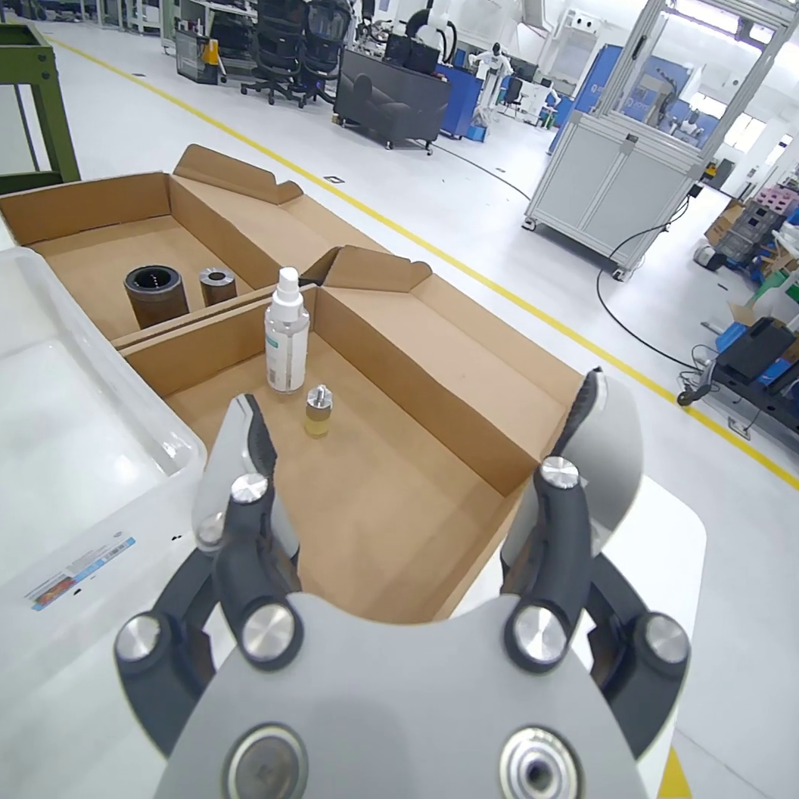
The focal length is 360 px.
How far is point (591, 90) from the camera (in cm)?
559.4
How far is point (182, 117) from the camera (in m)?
2.545
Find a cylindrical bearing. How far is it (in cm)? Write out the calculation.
Position in the image: (155, 290)
Edge pixels: (130, 301), (182, 283)
Apparent size = √((182 - 130)² + (301 - 283)²) = 55 px
True size ≈ 5.2 cm
Depth = focal length · true size / apparent size = 360 · 5.2 / 55 = 34.0 cm
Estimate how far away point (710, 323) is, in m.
2.615
